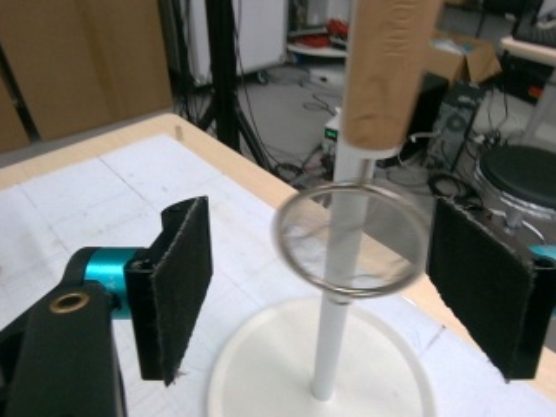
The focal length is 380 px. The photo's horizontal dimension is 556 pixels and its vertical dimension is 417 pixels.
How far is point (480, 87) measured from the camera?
1702mm

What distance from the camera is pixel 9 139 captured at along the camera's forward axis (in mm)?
1758

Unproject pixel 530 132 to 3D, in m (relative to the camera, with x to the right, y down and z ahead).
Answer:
(1.121, -0.335, 1.653)

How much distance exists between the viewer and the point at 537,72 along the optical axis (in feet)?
7.97

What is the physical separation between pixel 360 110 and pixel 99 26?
200.1cm

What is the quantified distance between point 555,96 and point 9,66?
2.33m

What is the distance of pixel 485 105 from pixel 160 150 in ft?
7.70

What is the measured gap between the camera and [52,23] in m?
1.64

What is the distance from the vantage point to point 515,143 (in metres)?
2.00

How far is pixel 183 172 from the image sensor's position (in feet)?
2.08

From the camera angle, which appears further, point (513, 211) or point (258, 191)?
point (513, 211)

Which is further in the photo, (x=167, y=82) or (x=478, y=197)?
(x=167, y=82)

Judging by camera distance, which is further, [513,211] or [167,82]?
[167,82]

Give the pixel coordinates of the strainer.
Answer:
(353, 238)

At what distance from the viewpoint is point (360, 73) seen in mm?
150

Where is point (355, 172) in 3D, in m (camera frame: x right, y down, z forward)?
(0.036, -0.017, 0.177)

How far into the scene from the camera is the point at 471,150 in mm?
1949

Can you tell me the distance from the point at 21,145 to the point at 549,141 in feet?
9.23
